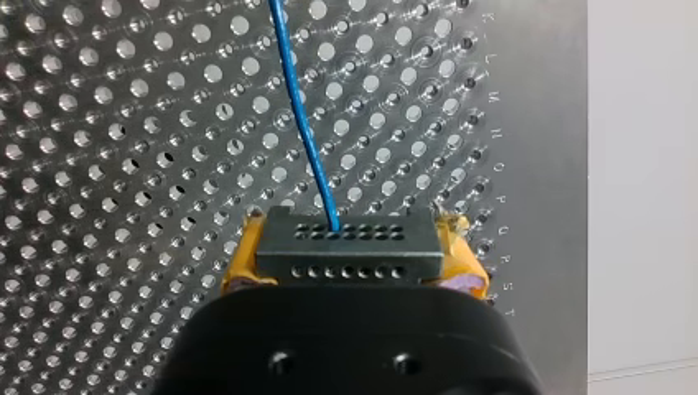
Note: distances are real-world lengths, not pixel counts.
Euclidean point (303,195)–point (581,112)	17.3 cm.
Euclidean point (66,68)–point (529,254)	29.5 cm.
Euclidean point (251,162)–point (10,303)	18.2 cm.
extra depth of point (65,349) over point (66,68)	7.4 cm.
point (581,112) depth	29.3 cm.
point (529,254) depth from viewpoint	32.9 cm.
